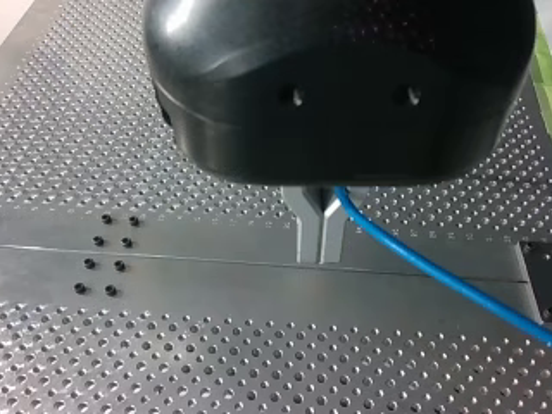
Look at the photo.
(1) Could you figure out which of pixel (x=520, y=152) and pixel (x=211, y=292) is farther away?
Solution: pixel (x=520, y=152)
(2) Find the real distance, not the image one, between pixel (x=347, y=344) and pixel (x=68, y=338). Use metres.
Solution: about 0.257 meters
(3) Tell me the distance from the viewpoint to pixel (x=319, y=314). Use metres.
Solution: about 0.501 meters
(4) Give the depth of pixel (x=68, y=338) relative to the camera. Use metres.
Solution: about 0.480 meters
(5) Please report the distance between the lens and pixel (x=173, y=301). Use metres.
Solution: about 0.510 meters
